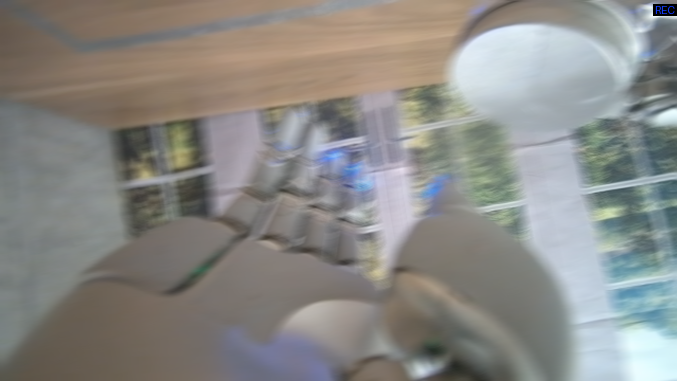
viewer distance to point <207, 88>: 44.9cm.
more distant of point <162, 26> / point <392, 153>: Point <392, 153>.
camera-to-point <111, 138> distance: 57.6cm.
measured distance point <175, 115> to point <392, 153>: 50.5cm.
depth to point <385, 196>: 55.2cm.
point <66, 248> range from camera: 46.9cm.
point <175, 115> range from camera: 53.8cm.
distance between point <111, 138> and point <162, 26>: 43.8cm.
